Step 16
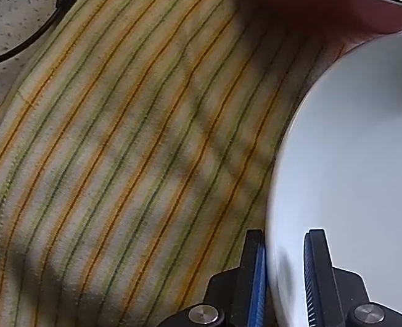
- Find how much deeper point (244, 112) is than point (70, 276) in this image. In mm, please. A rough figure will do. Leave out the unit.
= 22
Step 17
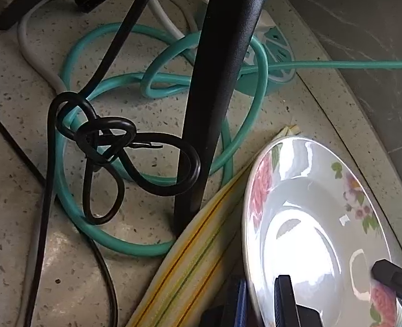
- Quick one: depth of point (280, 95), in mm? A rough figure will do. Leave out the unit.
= 326
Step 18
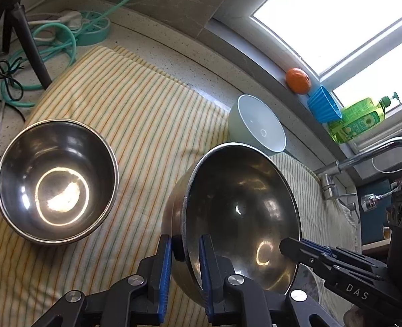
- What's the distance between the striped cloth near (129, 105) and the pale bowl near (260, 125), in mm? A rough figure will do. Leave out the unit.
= 219
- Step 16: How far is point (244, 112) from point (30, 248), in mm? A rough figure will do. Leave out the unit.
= 96
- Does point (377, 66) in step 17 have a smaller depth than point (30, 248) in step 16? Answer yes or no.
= No.
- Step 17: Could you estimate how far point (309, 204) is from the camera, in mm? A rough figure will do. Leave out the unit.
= 203
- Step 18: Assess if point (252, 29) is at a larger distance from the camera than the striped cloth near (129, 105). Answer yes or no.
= Yes.
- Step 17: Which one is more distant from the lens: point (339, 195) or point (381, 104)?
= point (381, 104)
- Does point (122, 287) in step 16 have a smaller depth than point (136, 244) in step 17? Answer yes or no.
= Yes.
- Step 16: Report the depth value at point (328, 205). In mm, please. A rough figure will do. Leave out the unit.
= 140
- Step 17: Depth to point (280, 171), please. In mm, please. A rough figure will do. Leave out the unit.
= 195
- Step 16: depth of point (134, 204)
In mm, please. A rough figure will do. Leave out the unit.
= 132
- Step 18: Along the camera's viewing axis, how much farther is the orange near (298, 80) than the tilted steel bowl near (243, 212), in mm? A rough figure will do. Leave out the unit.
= 264
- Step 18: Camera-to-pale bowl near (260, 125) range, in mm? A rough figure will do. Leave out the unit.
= 351
